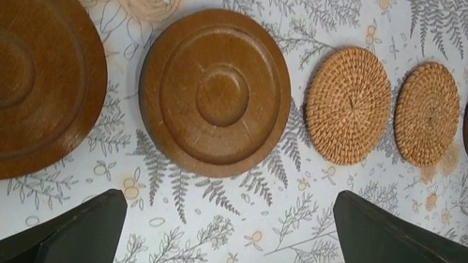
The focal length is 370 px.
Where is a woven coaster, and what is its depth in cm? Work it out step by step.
Pixel: (349, 104)
Edges: (348, 48), (348, 163)
Size in pixels = 163 - 48 = 115 px
Real size ≈ 9.6 cm
Depth = focal length × real size / size in pixels = 370 × 9.6 / 115 = 30.9 cm
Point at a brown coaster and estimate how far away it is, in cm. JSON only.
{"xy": [22, 60], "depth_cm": 18.2}
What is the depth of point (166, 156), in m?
0.231
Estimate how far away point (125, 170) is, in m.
0.223
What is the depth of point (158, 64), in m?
0.214
